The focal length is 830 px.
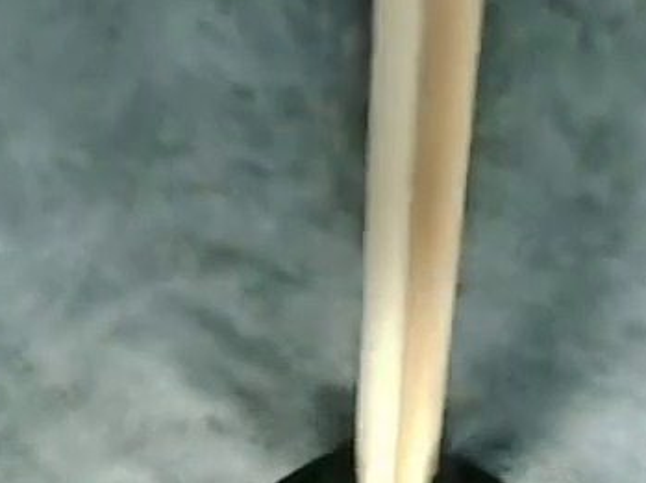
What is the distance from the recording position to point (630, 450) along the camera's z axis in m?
0.107

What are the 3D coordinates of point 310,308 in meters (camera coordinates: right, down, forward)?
(-0.002, 0.009, 0.110)

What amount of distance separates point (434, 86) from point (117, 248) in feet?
0.156

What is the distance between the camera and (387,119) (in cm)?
9.3

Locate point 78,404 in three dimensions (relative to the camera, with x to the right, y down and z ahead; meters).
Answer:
(-0.035, 0.024, 0.126)

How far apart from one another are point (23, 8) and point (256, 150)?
0.029 meters

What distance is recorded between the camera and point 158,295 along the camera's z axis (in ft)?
0.374

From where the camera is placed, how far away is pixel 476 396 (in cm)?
10.8

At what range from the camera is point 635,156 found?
0.091 metres

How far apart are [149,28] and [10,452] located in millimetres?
71

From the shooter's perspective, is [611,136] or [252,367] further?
[252,367]

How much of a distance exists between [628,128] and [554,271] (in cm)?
1.9

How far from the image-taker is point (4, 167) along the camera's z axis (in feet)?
0.363

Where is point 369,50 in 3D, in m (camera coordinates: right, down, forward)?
(0.005, -0.021, 0.093)

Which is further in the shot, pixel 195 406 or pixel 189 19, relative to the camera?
pixel 195 406

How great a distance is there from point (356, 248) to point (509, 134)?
24mm

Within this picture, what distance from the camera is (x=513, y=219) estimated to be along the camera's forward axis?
0.098m

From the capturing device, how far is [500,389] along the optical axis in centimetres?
10.7

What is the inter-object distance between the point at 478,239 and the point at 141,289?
0.148 feet

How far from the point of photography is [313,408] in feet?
0.380
